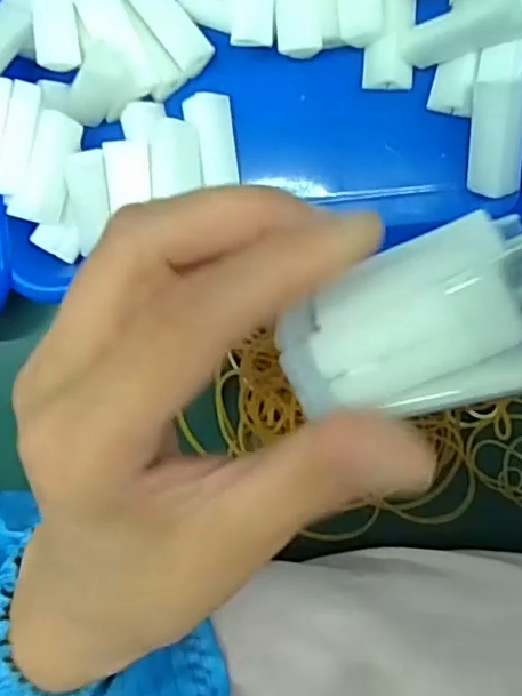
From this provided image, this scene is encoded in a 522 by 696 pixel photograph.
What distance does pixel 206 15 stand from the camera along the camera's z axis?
0.278 meters

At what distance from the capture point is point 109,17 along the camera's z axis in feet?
0.907

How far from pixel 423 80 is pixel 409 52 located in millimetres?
13

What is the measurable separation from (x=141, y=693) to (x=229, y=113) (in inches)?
8.79

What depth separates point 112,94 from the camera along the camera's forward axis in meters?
0.276

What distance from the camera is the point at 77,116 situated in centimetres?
28.0

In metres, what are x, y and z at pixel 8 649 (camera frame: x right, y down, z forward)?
(-0.077, 0.091, 0.212)

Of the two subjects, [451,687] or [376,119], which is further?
[376,119]

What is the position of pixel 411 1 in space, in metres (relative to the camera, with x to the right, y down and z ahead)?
(0.064, -0.148, 0.275)

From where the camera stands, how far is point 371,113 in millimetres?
286

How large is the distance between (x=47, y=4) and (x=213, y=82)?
0.247ft

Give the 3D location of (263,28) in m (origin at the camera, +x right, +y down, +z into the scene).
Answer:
(0.001, -0.132, 0.268)

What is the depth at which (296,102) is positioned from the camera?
288mm

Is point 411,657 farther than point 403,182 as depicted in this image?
No

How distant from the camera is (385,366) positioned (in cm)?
15.5

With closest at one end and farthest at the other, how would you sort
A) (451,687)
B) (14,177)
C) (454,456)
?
1. (451,687)
2. (14,177)
3. (454,456)

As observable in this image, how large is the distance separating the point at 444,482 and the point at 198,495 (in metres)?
0.177

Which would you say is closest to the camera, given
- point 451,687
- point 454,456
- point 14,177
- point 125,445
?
point 125,445

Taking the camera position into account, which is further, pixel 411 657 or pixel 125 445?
pixel 411 657

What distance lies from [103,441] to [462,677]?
0.145m

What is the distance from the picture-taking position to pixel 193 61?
10.98 inches

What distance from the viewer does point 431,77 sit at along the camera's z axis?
0.278 metres

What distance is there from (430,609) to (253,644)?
0.204ft
